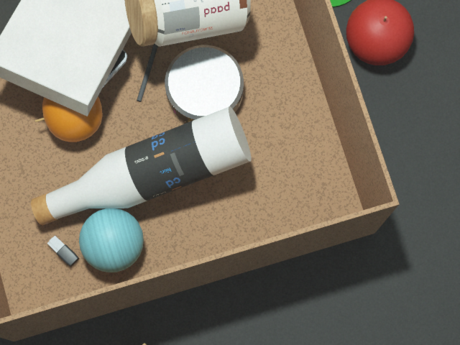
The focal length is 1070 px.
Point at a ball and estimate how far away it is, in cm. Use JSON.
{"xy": [111, 240], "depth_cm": 107.9}
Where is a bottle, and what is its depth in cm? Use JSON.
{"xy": [152, 167], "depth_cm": 107.3}
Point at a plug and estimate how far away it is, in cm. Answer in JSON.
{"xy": [63, 251], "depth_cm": 113.0}
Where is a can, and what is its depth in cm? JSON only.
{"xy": [203, 82], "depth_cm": 114.6}
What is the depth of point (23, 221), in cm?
114.9
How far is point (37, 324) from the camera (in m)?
1.044
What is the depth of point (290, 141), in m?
1.169
